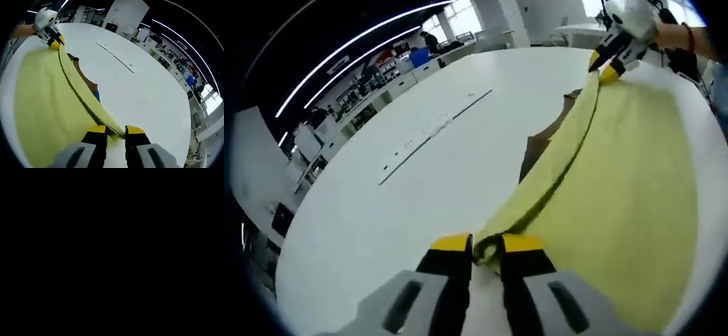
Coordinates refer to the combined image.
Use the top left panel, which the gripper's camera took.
Question: distance from camera to pixel (155, 129)?
(1) 6.6 cm
(2) 9.6 cm
(3) 13.9 cm
Answer: (3)

Question: I need the depth offset of pixel (147, 31) relative to pixel (149, 101), please.
(1) 143.1 cm
(2) 67.5 cm
Answer: (1)

Question: Find the depth of pixel (109, 69).
(1) 23.6 cm
(2) 12.0 cm
(3) 6.1 cm
(4) 3.1 cm
Answer: (1)

Question: How far into the scene is the long white strip located at (116, 57), counting from the camera?
(1) 21.8 cm
(2) 31.4 cm
Answer: (2)

Question: Give the 3D distance separating pixel (110, 79) and the long white strip located at (116, 57).
(1) 15.0 cm
(2) 9.3 cm
Answer: (1)

Question: depth of pixel (173, 127)
(1) 15.9 cm
(2) 9.9 cm
Answer: (1)

Question: How far does the camera sit from pixel (125, 63)?
(1) 78.8 cm
(2) 30.3 cm
(3) 48.8 cm
(4) 127.1 cm
Answer: (2)

